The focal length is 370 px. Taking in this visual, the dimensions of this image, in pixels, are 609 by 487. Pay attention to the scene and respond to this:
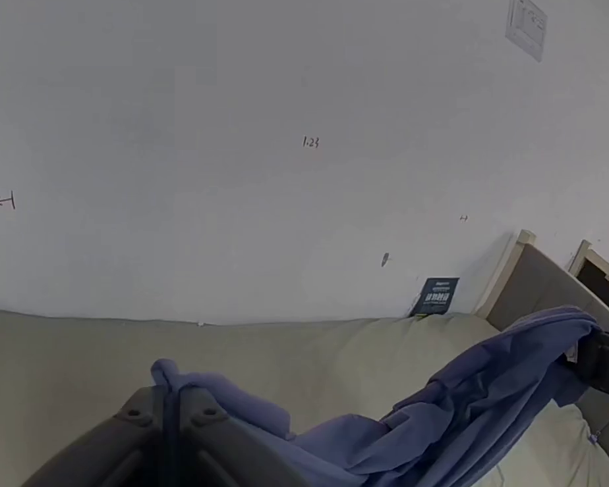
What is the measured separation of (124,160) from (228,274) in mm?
369

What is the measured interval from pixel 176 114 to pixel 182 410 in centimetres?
67.6

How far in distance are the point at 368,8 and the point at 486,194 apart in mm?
705

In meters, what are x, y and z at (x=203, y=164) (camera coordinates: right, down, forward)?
(-0.202, -0.164, 0.733)

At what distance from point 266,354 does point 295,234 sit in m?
0.292

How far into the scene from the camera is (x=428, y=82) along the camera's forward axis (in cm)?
87.1

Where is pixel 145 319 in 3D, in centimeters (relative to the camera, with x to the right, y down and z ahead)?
(-37.9, 19.2, 84.4)

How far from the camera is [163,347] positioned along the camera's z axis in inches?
29.84

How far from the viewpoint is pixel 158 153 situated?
683 mm

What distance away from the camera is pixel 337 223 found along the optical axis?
950 mm

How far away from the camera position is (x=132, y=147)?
65.3 cm

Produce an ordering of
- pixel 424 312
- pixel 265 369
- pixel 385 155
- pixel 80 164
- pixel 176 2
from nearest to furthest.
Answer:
pixel 176 2
pixel 80 164
pixel 265 369
pixel 385 155
pixel 424 312

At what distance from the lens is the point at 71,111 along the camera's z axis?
0.568 metres

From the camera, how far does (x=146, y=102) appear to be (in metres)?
0.626

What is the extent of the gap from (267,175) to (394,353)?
590 millimetres

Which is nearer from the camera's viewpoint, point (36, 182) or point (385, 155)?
point (36, 182)

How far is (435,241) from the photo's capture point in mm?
1147

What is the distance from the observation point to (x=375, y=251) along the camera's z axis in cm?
105.4

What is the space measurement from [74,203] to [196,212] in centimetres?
26.2

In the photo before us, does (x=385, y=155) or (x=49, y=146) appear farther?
(x=385, y=155)

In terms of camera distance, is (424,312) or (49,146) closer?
(49,146)

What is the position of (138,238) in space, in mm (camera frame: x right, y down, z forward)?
(-353, -10, 746)

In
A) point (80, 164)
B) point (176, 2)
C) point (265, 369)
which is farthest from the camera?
point (265, 369)
